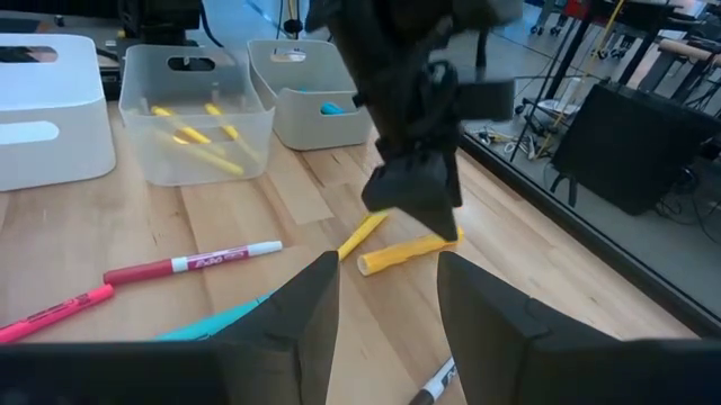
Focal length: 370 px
Question: If I drew a straight line from pixel x=314, y=208 to pixel x=498, y=367, how long would it be? (Unit: meters)
Answer: 0.32 metres

Question: If I drew a straight line from pixel x=377, y=180 to pixel x=704, y=222, how long would it be? (Unit: meters)
Answer: 2.78 metres

Question: If I drew a straight line from pixel x=611, y=119 to pixel x=693, y=227, how long would it be? (Unit: meters)
Answer: 0.79 metres

